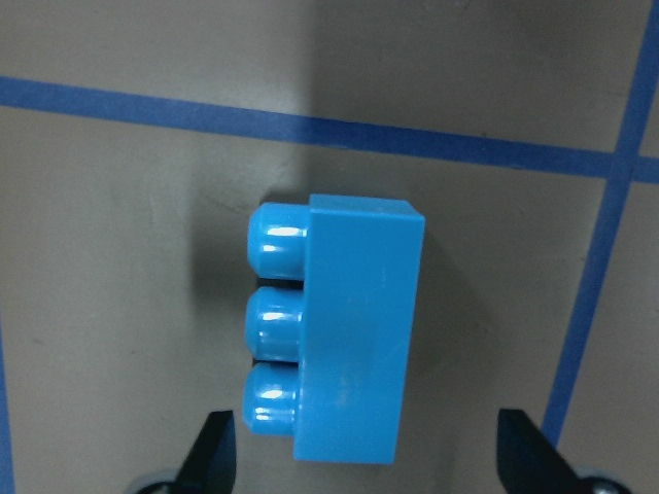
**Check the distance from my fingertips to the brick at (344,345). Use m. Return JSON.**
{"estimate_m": 0.03}

